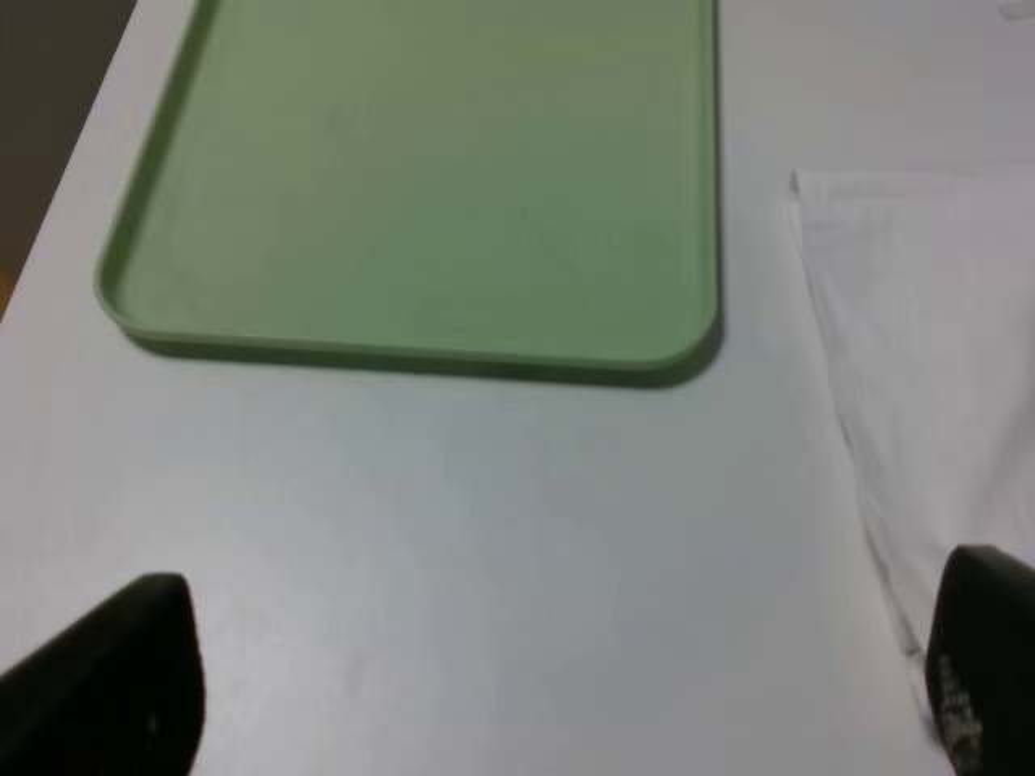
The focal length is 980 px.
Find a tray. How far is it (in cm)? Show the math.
Location: (422, 162)
Edge pixels: (126, 193), (718, 193)
Apparent size = 718 - 126 = 592 px
Physical size: about 24.0 cm
Depth = focal length * physical size / apparent size = 980 * 24.0 / 592 = 39.7 cm
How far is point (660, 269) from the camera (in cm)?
38.3
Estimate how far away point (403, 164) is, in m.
0.41
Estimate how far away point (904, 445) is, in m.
0.35
